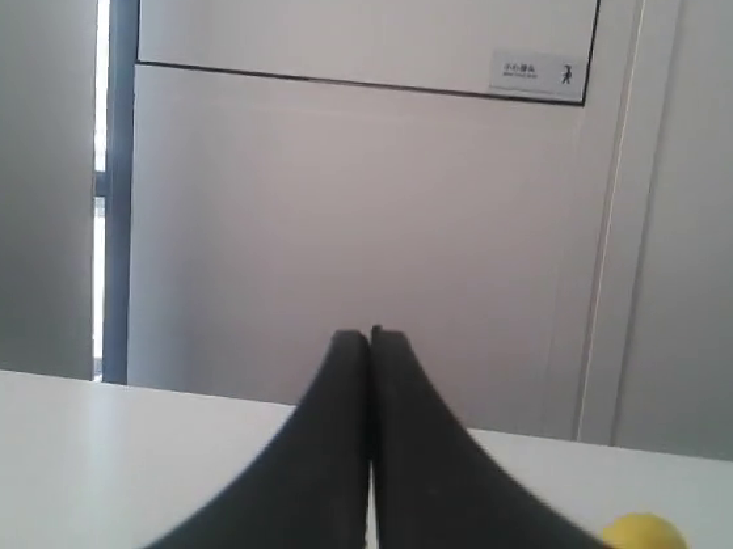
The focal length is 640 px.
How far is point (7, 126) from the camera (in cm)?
95.8
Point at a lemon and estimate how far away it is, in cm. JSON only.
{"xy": [640, 531], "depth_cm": 47.5}
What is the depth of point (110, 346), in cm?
101.0
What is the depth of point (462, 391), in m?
1.014
